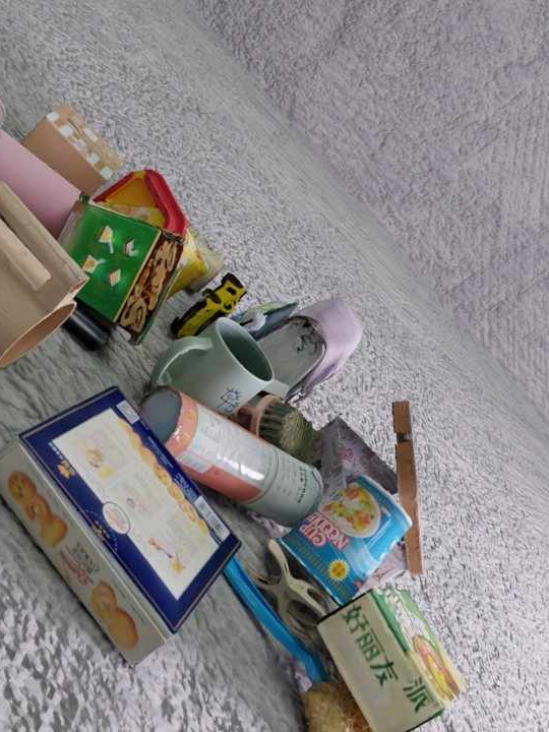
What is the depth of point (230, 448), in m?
0.87
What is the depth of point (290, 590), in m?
0.85
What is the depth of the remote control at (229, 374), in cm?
101.7
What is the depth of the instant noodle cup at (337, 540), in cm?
92.2
